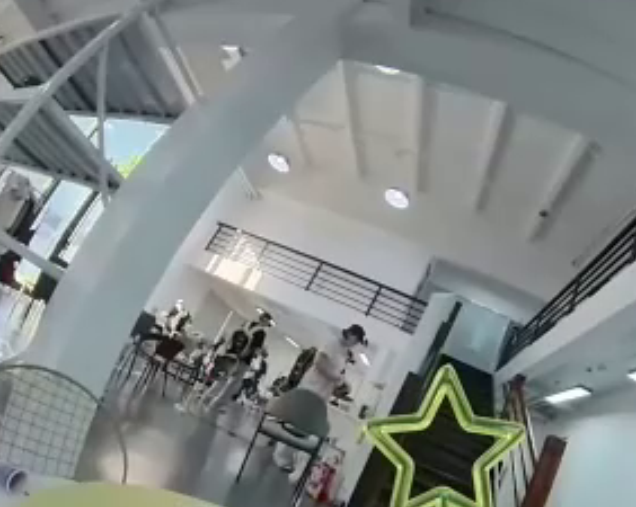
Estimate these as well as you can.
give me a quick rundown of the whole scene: It's a tilted view of a bright, white-walled indoor space with a high ceiling, round lights and an upper level behind black railings. A few people are around chairs and equipment on the grey floor below. A yellow-green star-shaped outline is in the foreground, with dark stairs behind it.
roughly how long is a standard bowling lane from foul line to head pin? It's about 18.3 metres, or 60 feet.
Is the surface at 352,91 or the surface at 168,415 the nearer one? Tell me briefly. The surface at 168,415 is nearer.
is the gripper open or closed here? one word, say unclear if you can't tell Unclear
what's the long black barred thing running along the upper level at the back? It's a metal railing.
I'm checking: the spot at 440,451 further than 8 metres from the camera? No.
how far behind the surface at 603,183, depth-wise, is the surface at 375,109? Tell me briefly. Just about 1.93 metres.
